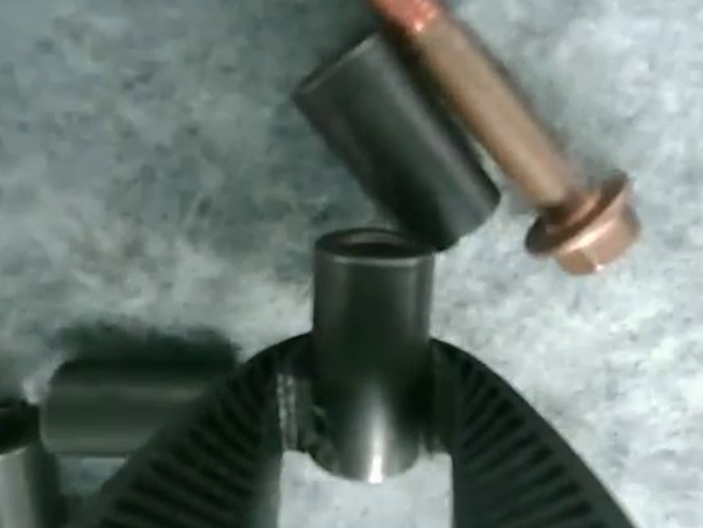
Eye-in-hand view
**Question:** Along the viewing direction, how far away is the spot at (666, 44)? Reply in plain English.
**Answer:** From where the picture was taken, the spot at (666, 44) is about 11.4 cm away.

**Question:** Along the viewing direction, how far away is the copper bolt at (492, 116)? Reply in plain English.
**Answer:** From where the picture was taken, the copper bolt at (492, 116) is about 11.2 cm away.

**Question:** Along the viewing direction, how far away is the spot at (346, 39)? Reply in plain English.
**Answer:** From where the picture was taken, the spot at (346, 39) is about 11.8 cm away.

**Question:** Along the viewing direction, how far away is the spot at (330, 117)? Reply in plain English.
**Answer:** From where the picture was taken, the spot at (330, 117) is about 11.2 cm away.

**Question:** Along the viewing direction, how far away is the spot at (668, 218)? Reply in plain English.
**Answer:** From where the picture was taken, the spot at (668, 218) is about 12.7 cm away.

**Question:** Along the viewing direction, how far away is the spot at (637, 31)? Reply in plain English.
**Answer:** From where the picture was taken, the spot at (637, 31) is about 11.3 cm away.

